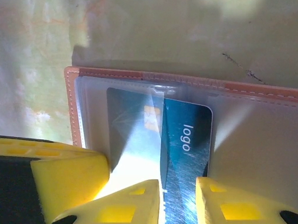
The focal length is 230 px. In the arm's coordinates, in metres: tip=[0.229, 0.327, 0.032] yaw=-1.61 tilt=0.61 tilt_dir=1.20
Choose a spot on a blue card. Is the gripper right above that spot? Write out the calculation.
Blue card: pixel (186, 134)
Going straight down, the gripper lands at: (192, 175)
Offset right in the picture ≈ -0.003 m
Offset up in the picture ≈ 0.019 m
Picture right, in the arm's axes = (cos(yaw), sin(yaw)) = (cos(-1.61), sin(-1.61)) = (-0.039, -0.999)
Picture up, in the arm's axes = (-sin(yaw), cos(yaw)) = (0.999, -0.039)
Move = offset right * picture right + offset up * picture up = -0.003 * (-0.039, -0.999) + 0.019 * (0.999, -0.039) = (0.019, 0.002) m
Goal = tip + move = (0.229, 0.327) + (0.019, 0.002) = (0.248, 0.329) m
Distance to move = sqrt(0.019^2 + 0.002^2) = 0.019 m
Lined up (within 0.02 m)? 0.019 < 0.02, so yes
